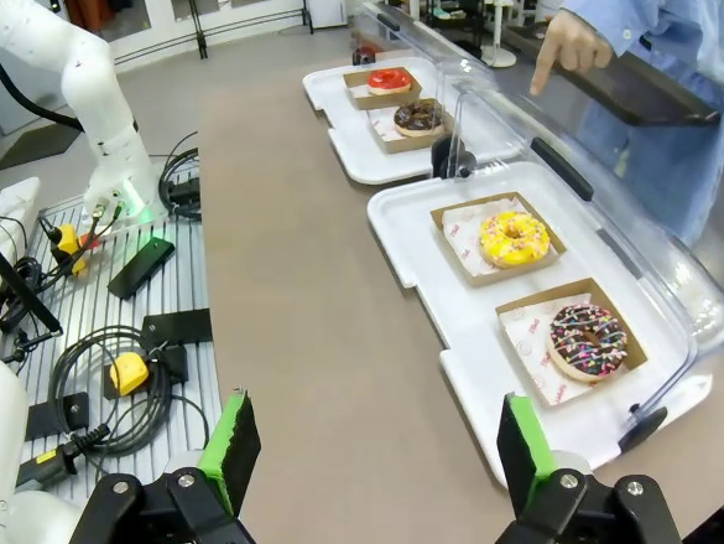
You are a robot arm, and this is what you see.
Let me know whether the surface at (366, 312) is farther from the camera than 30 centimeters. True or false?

True.

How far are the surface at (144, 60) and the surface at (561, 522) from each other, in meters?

4.669 meters.

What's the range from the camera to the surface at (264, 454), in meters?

0.423 meters.

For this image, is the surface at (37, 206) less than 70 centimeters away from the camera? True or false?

False.

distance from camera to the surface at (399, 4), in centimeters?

317.4 centimeters.

